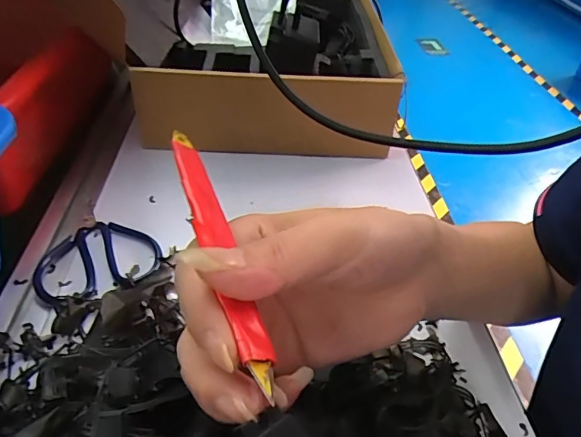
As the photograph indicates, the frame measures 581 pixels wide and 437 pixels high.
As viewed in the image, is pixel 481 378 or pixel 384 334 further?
pixel 481 378

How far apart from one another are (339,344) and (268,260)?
72mm

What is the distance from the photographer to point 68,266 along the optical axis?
13.92 inches

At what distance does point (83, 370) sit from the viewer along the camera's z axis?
0.259 m

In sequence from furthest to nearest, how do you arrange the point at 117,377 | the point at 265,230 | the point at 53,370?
the point at 53,370 → the point at 117,377 → the point at 265,230

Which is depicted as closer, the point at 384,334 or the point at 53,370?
the point at 384,334

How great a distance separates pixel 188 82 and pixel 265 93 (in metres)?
0.073

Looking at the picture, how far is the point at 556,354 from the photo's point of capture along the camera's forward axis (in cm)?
28.7

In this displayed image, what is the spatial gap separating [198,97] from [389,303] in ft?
1.063

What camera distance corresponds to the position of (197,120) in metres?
0.467

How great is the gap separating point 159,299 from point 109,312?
32mm

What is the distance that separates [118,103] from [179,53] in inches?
3.82

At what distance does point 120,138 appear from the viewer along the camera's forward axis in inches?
18.54

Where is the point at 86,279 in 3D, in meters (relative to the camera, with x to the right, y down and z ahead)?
(-0.149, 0.044, 0.345)

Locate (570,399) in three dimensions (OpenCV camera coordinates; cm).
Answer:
(15.5, 10.0, 26.4)

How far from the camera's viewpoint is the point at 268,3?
0.643 metres

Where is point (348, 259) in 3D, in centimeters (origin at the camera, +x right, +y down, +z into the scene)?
(2.0, 1.4, 16.2)

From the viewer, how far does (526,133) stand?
2.504m

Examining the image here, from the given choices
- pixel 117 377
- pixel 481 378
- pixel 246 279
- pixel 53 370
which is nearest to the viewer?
pixel 246 279

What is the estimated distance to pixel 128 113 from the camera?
1.543ft

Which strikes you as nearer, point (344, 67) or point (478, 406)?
point (478, 406)

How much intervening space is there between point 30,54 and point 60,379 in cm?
47.3

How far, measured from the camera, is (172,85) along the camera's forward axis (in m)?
0.442
